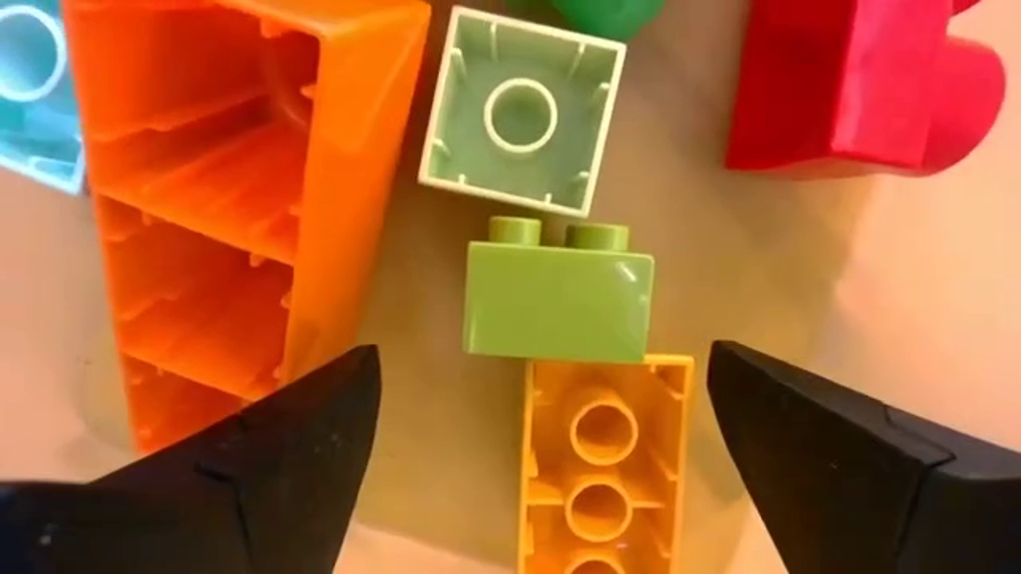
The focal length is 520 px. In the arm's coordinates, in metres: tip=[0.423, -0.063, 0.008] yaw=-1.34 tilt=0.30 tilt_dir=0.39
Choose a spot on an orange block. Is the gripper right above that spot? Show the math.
Orange block: at (603, 444)
Where the gripper would land: (558, 373)
Gap right in the picture ≈ 0.009 m
Gap up in the picture ≈ -0.012 m
Picture right, in the arm's axes = (cos(yaw), sin(yaw)) = (cos(-1.34), sin(-1.34)) = (0.229, -0.973)
Picture up, in the arm's axes = (-sin(yaw), cos(yaw)) = (0.973, 0.229)
Move = gap right × picture right + gap up × picture up = 0.009 × (0.229, -0.973) + (-0.012) × (0.973, 0.229) = (-0.010, -0.012) m
Goal = tip + move = (0.423, -0.063) + (-0.010, -0.012) = (0.413, -0.075) m
Distance to move = √((-0.010)² + (-0.012)²) = 0.016 m
Lined up (within 0.02 m)? 0.016 < 0.02, so yes
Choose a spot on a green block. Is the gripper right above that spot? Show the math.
Green block: at (559, 300)
Where the gripper would land: (558, 373)
Gap right in the picture ≈ -0.001 m
Gap up in the picture ≈ 0.017 m
Picture right, in the arm's axes = (cos(yaw), sin(yaw)) = (cos(-1.34), sin(-1.34)) = (0.229, -0.973)
Picture up, in the arm's axes = (-sin(yaw), cos(yaw)) = (0.973, 0.229)
Move = gap right × picture right + gap up × picture up = -0.001 × (0.229, -0.973) + 0.017 × (0.973, 0.229) = (0.016, 0.005) m
Goal = tip + move = (0.423, -0.063) + (0.016, 0.005) = (0.439, -0.058) m
Distance to move = √(0.016² + 0.005²) = 0.017 m
Lined up (within 0.02 m)? 0.017 < 0.02, so yes
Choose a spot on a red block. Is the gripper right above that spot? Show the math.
Red block: at (870, 94)
Where the gripper would land: (558, 373)
Gap right in the picture ≈ 0.051 m
Gap up in the picture ≈ 0.053 m
Picture right, in the arm's axes = (cos(yaw), sin(yaw)) = (cos(-1.34), sin(-1.34)) = (0.229, -0.973)
Picture up, in the arm's axes = (-sin(yaw), cos(yaw)) = (0.973, 0.229)
Move = gap right × picture right + gap up × picture up = 0.051 × (0.229, -0.973) + 0.053 × (0.973, 0.229) = (0.063, -0.037) m
Goal = tip + move = (0.423, -0.063) + (0.063, -0.037) = (0.486, -0.100) m
Distance to move = √(0.063² + (-0.037)²) = 0.073 m
Lined up (within 0.02 m)? 0.073 ≥ 0.02, so no
